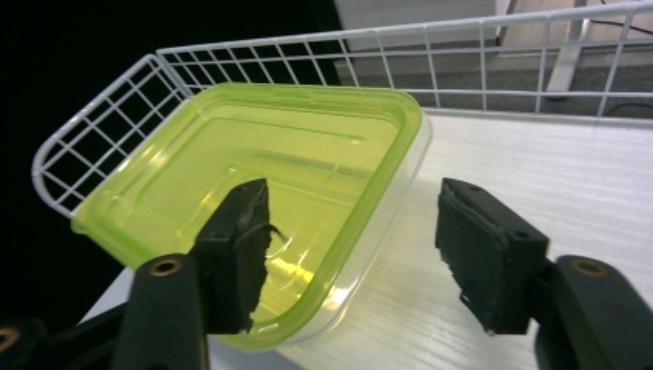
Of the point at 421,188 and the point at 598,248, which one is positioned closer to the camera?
the point at 598,248

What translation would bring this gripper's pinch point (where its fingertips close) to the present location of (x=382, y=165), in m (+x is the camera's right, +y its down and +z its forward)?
(0.011, -0.015, 0.006)

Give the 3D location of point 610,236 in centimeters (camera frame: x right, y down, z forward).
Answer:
(10.4, 1.9, 12.1)

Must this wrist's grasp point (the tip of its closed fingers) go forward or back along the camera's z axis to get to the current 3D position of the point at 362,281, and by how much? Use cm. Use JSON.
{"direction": "forward", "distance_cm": 3.2}

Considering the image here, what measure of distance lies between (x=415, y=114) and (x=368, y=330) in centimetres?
8.6

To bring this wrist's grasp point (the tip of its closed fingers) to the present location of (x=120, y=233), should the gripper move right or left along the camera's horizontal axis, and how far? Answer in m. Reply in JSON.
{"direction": "left", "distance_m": 0.104}

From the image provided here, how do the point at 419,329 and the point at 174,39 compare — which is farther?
the point at 174,39

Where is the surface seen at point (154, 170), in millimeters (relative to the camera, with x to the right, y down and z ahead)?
(-96, -9, 188)

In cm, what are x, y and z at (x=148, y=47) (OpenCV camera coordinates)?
(-58.5, -46.0, 110.0)

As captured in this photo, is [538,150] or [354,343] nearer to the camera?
[354,343]

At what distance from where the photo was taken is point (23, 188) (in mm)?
831

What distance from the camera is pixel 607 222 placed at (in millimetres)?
124

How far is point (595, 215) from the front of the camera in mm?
127

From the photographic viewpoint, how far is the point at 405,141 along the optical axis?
0.400 feet

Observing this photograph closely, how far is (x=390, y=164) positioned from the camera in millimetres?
117

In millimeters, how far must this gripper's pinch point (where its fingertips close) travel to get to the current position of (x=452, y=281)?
54

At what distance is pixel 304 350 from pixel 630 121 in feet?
0.564

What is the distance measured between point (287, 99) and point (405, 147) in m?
0.079

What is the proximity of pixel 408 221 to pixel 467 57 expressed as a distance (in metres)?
1.714

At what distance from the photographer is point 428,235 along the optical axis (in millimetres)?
148

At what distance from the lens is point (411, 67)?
173.0 centimetres

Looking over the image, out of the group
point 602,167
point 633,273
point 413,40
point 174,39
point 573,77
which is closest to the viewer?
point 633,273

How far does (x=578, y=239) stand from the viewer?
124 millimetres

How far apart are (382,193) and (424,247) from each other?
48 mm

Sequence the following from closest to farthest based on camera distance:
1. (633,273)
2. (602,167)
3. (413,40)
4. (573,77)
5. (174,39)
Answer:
(633,273), (602,167), (174,39), (573,77), (413,40)

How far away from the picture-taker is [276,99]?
0.178 meters

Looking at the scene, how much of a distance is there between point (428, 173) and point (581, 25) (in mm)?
1772
